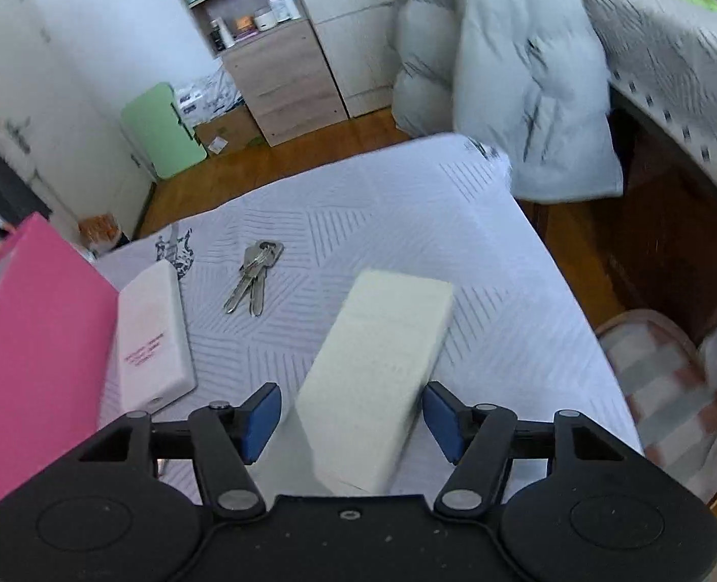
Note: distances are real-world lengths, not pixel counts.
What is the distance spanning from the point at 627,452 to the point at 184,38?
2227 mm

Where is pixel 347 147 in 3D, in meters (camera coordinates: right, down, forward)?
(-0.051, -0.659, 1.645)

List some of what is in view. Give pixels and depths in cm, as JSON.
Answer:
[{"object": "white case", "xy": [152, 335], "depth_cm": 21.6}, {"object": "bed", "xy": [482, 238], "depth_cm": 20.0}]

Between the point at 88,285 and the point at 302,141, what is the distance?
1745 millimetres

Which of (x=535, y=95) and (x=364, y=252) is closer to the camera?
(x=364, y=252)

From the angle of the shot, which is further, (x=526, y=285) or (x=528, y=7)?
(x=528, y=7)

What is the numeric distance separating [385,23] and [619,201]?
130.8 centimetres

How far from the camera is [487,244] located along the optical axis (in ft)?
0.644

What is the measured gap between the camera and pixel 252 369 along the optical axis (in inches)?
7.54

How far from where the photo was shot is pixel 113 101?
5.519 ft

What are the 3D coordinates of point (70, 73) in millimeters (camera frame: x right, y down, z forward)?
(-1597, -1243, 1376)

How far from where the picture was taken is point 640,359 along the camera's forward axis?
654 mm

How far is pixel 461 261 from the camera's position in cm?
19.4

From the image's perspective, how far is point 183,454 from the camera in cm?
8.1

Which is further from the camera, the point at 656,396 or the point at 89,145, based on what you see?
the point at 89,145

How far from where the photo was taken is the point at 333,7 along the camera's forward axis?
4.318ft

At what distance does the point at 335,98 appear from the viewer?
67.02 inches

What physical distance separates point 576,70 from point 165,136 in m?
2.197
